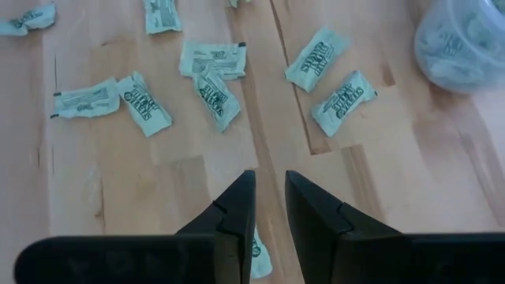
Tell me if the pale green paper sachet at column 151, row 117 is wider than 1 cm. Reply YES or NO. YES.
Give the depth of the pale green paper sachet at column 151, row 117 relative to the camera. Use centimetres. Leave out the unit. 21.7
